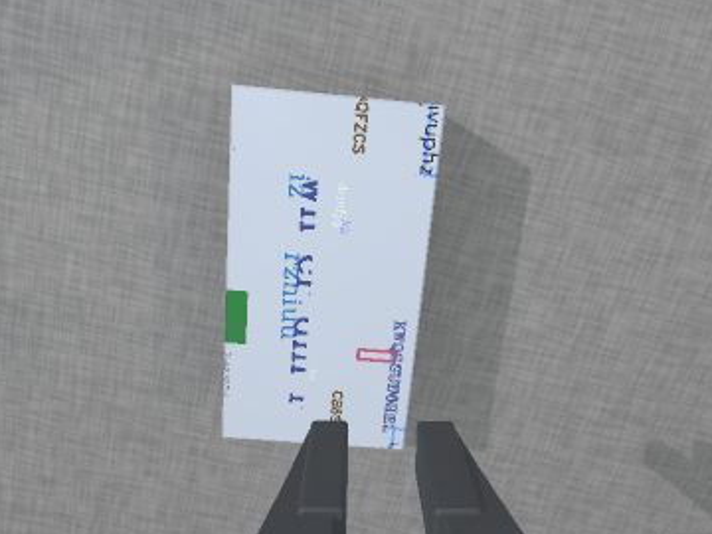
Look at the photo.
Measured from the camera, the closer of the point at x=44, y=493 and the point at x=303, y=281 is the point at x=303, y=281.
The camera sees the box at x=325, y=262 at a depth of 0.241m.
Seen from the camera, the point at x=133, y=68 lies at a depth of 0.281m.
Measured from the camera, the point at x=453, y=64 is 0.281m away.
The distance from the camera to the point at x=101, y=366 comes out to 0.312m.
